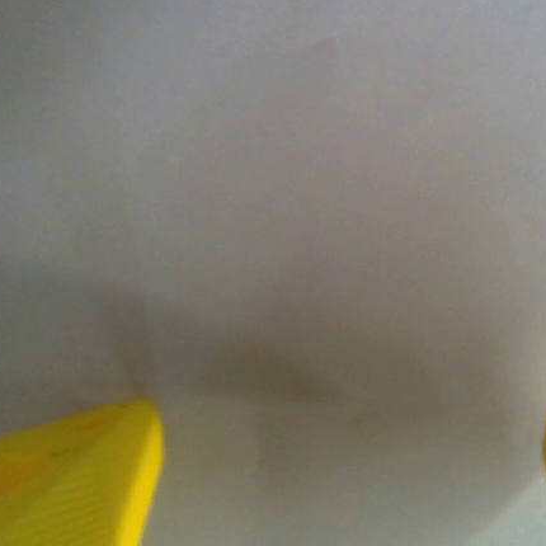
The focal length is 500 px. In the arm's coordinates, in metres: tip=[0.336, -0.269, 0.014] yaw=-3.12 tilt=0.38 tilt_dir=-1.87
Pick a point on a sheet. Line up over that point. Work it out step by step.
Sheet: at (359, 191)
Spot straight below the gripper: (347, 412)
Gap right in the image: about 0.002 m
Gap up in the image: about 0.044 m
Image right, in the arm's axes = (cos(yaw), sin(yaw)) = (cos(-3.12), sin(-3.12)) = (-1.000, -0.022)
Image up, in the arm's axes = (-sin(yaw), cos(yaw)) = (0.022, -1.000)
Move = gap right * image right + gap up * image up = 0.002 * (-1.000, -0.022) + 0.044 * (0.022, -1.000) = (-0.001, -0.044) m
Target = tip + move = (0.336, -0.269) + (-0.001, -0.044) = (0.335, -0.313) m
Distance to move = sqrt((-0.001)^2 + (-0.044)^2) = 0.044 m
Lined up before moving (within 0.02 m)? 0.044 >= 0.02, so no
